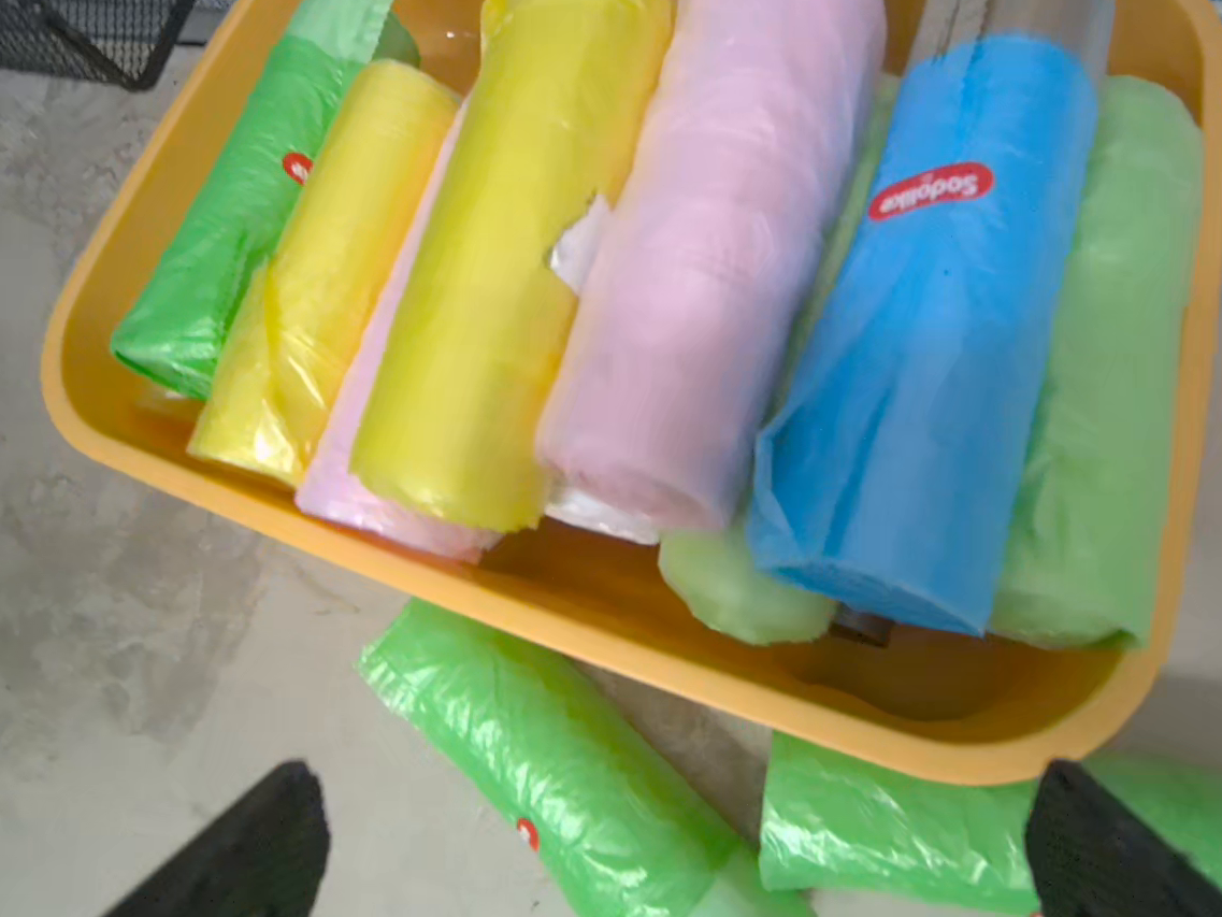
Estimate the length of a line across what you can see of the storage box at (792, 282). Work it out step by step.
Physical span ≈ 36.3 cm
Edges: (186, 80), (1206, 421)
Span in the image = sqrt((1206 - 186)^2 + (421 - 80)^2) = 1075 px
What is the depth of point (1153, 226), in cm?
18.2
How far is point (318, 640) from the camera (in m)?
0.28
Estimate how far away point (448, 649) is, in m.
0.23
